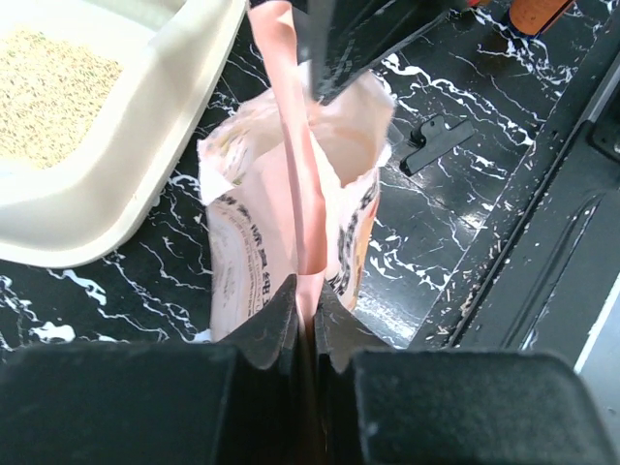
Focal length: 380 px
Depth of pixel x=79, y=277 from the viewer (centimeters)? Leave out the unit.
37.5
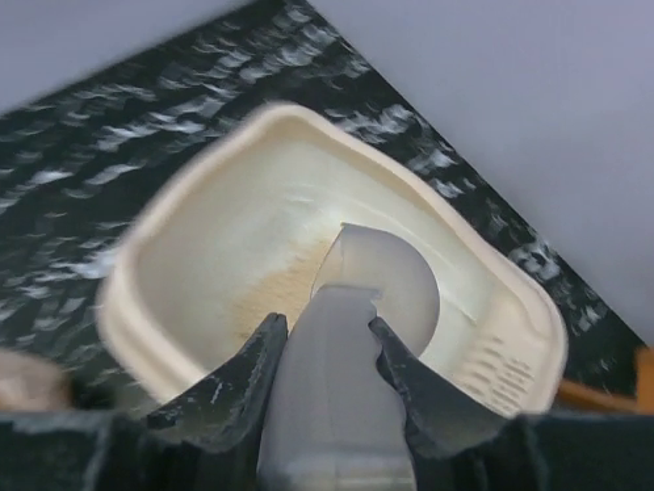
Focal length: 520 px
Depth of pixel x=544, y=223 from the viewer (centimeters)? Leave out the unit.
56.7
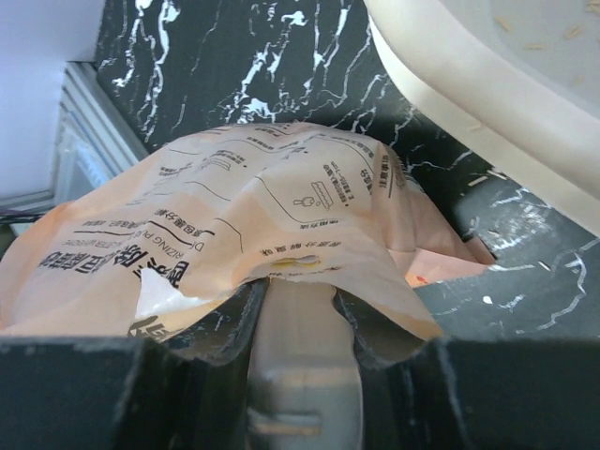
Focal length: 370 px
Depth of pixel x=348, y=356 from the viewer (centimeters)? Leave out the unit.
8.0
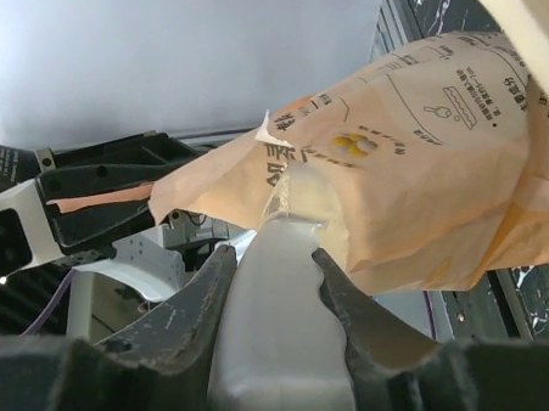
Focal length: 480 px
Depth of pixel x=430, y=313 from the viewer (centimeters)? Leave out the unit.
61.6
